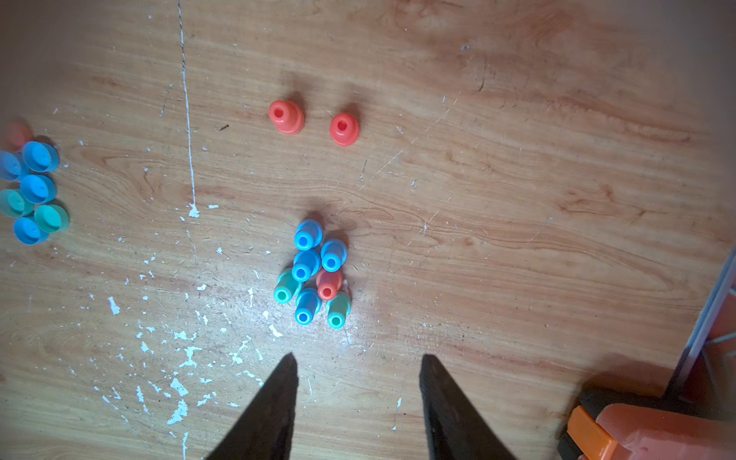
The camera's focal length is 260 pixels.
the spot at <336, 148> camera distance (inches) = 9.8
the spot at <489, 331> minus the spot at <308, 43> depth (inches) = 2.0
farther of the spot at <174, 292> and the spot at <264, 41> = spot at <174, 292>
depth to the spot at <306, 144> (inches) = 9.7
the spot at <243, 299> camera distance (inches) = 10.9
